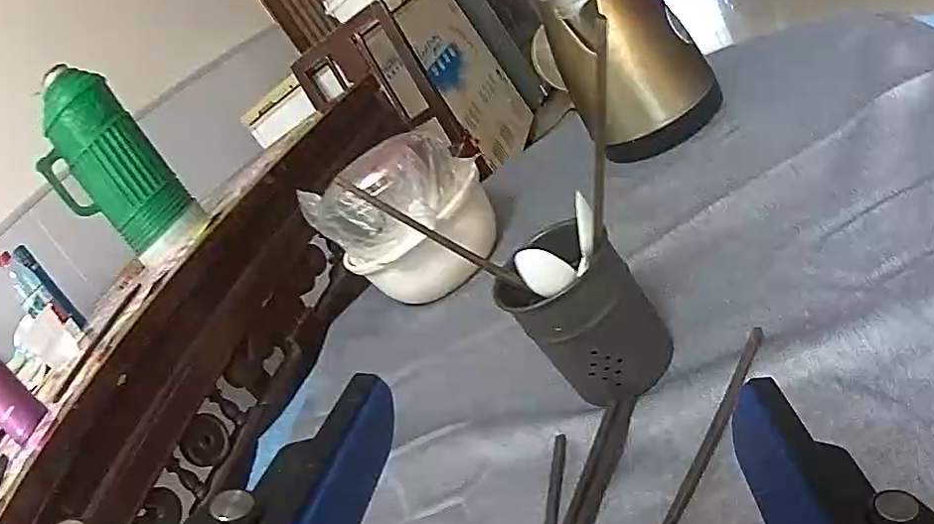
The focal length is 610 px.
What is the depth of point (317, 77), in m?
1.747
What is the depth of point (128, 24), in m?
1.687
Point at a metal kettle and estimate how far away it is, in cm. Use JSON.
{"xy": [666, 91], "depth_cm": 61.4}
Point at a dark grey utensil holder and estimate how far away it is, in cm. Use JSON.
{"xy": [605, 337], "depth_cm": 36.1}
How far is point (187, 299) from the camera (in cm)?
59.1
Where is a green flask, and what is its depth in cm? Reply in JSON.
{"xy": [130, 186], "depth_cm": 70.4}
